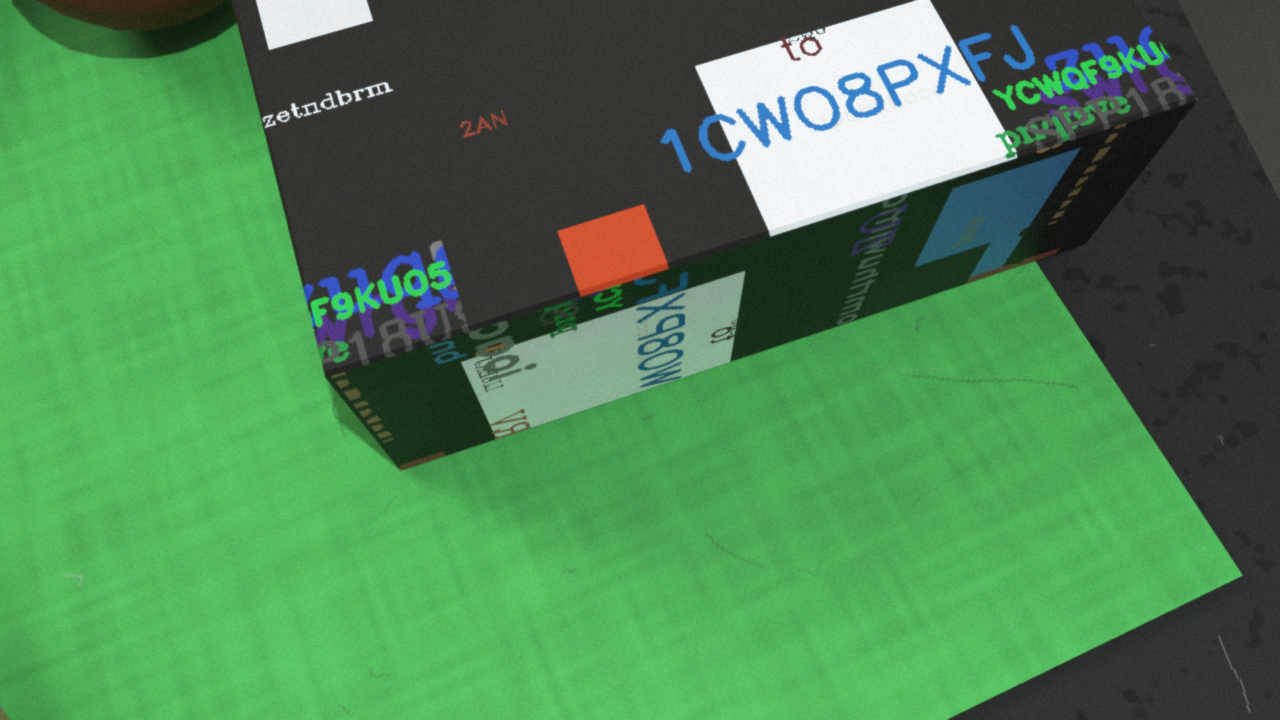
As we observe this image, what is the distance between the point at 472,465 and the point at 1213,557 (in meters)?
0.16

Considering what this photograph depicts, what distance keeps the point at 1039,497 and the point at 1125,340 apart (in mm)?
46

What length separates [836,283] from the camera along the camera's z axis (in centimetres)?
21.5

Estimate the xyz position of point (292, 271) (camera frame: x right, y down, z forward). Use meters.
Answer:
(-0.082, -0.021, 0.248)

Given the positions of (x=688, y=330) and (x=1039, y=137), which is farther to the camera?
(x=688, y=330)

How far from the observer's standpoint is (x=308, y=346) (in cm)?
24.0

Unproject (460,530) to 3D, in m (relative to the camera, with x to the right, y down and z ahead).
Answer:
(-0.038, 0.036, 0.223)

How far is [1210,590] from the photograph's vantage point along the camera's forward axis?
216 millimetres

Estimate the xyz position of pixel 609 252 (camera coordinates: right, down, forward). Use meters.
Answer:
(-0.005, -0.019, 0.183)

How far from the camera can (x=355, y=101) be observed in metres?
0.20

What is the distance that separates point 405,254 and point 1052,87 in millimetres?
123

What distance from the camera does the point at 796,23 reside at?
0.20 metres

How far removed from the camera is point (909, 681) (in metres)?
0.21

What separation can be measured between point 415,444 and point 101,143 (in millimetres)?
122

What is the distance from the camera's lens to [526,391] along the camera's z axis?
21.1cm

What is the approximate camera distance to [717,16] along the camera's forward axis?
0.20 meters

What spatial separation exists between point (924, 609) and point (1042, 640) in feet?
0.08

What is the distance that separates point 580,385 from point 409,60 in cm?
7.2

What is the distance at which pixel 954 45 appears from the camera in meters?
0.20
